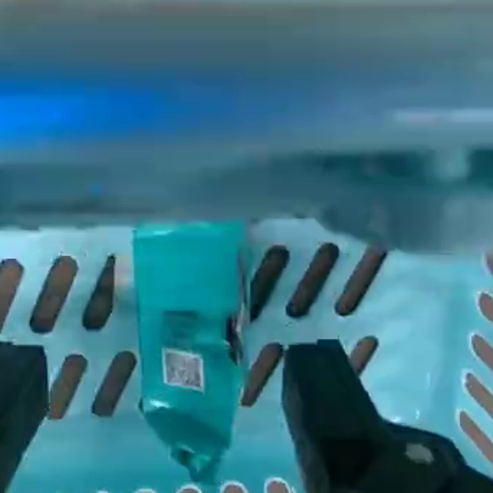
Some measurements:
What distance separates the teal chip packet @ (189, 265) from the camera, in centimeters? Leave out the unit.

18.4

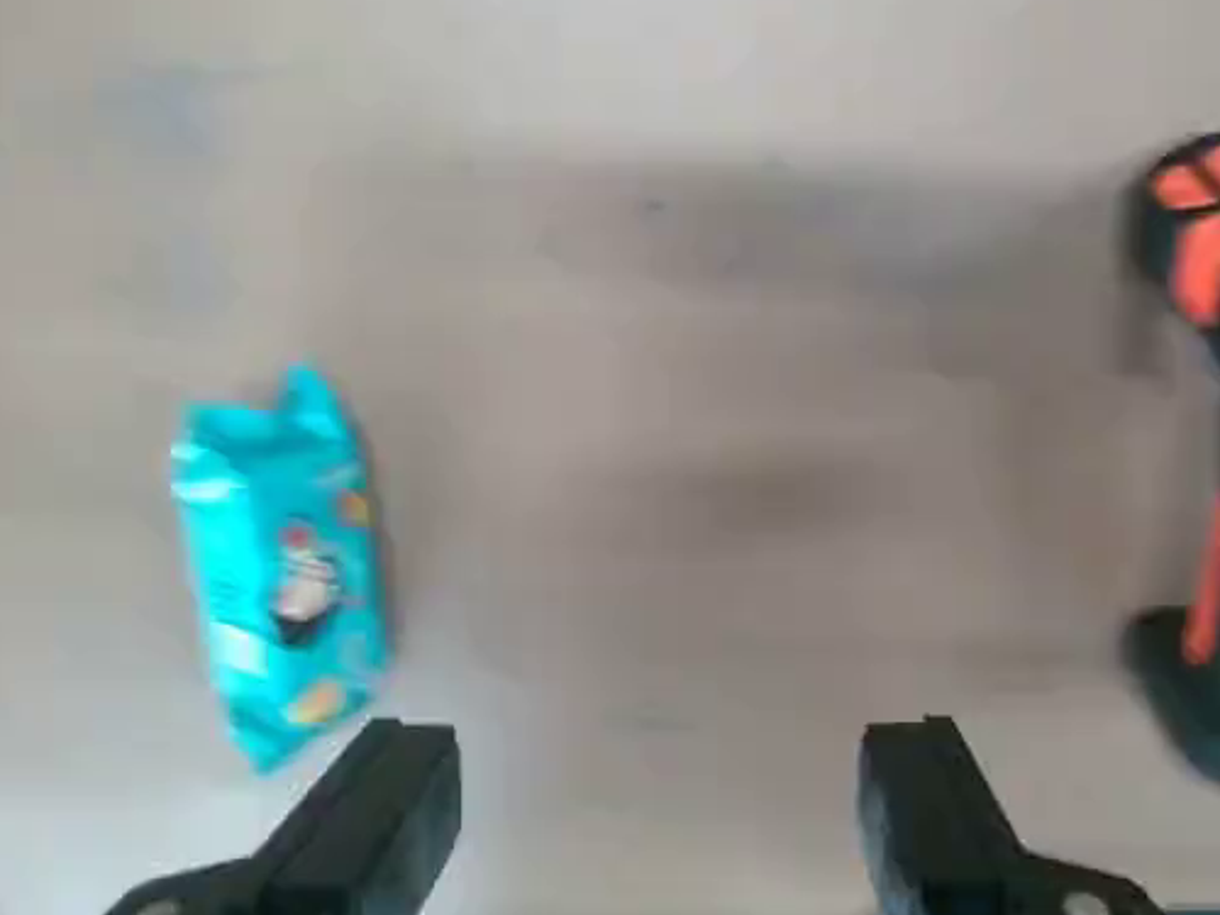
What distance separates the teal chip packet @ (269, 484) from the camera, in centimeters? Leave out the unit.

28.7

